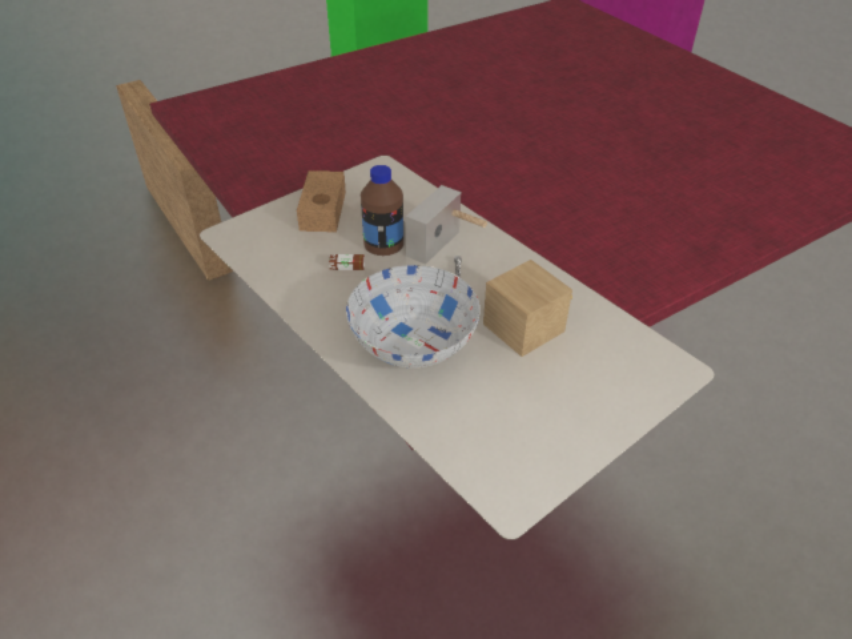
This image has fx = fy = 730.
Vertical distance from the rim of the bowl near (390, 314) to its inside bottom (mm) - 63mm
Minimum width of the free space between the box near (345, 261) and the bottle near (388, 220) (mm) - 23mm
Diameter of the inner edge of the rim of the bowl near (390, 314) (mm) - 166mm
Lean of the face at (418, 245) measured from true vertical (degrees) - 0 deg
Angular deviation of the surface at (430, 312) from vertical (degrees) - 45 deg
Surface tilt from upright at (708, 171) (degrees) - 90 deg
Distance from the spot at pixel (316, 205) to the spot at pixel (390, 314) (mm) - 253mm
